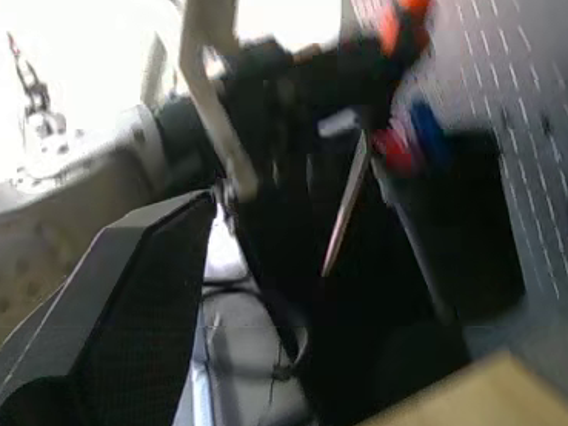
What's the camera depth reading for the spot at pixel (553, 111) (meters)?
0.342 metres.

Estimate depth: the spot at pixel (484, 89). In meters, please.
0.415 metres.

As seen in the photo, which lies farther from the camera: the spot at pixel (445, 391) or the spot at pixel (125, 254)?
The spot at pixel (445, 391).

